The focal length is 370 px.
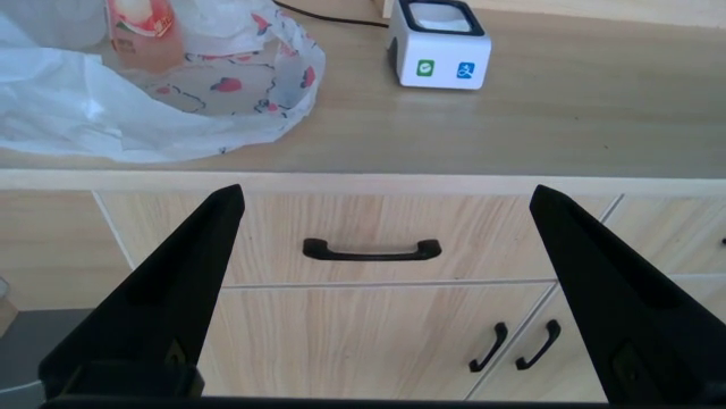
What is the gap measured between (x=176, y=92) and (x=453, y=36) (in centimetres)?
27.8

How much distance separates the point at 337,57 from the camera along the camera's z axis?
0.444 metres

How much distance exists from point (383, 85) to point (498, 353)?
0.399m

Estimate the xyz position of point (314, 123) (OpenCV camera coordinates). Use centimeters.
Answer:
(-4.4, -7.7, 32.8)

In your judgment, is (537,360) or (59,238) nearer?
(59,238)

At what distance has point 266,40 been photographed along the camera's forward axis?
401 mm

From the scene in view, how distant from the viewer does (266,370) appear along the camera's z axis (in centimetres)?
50.4

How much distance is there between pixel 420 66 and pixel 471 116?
0.076 m

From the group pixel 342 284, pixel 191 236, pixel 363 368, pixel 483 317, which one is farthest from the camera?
pixel 363 368

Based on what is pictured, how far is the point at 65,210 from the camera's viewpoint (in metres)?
0.285

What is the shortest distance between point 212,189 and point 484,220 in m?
0.226

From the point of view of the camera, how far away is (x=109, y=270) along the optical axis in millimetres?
343

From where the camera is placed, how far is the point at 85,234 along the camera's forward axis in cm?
30.6

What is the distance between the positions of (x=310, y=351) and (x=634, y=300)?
0.443 meters

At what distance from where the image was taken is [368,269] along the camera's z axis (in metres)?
0.363

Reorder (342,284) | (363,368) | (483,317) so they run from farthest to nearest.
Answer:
(363,368) → (483,317) → (342,284)

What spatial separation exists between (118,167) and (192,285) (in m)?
0.222

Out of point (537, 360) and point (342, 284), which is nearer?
point (342, 284)

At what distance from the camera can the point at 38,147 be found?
0.825 feet

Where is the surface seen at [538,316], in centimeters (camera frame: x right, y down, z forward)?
(21.6, 13.2, 46.1)

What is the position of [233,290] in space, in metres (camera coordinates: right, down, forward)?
(-0.131, 0.080, 0.369)

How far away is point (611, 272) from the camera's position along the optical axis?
0.089m
